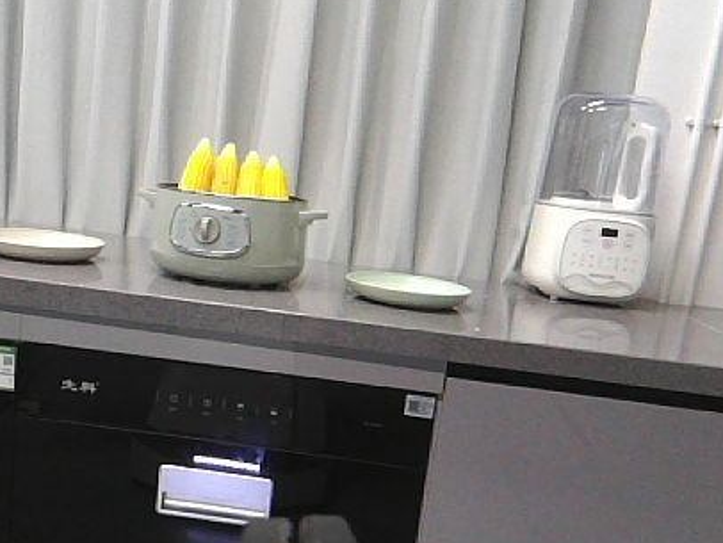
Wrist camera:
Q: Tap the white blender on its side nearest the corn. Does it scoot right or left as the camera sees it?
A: right
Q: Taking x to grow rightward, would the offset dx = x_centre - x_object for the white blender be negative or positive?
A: negative
